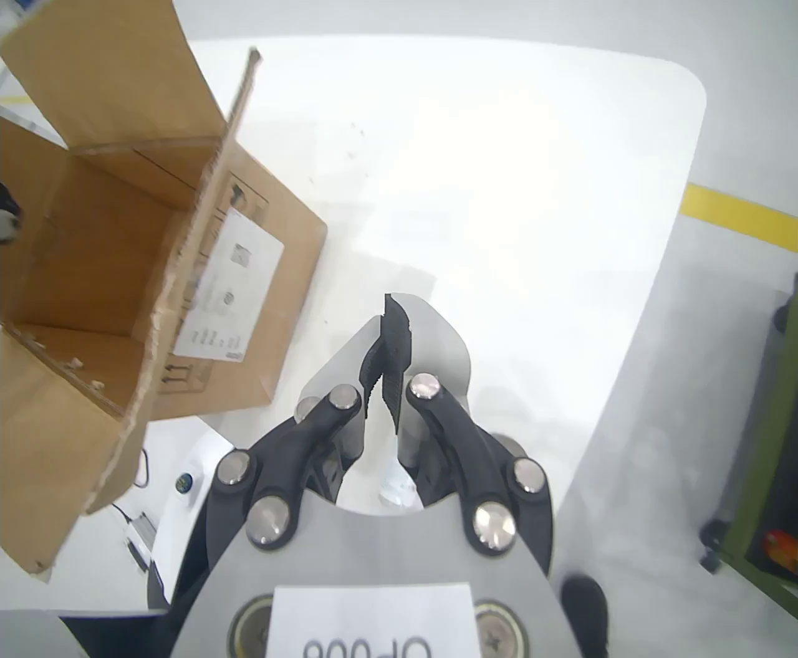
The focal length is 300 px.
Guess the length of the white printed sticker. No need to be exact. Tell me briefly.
Tip to tip, the white printed sticker measures about 13 cm.
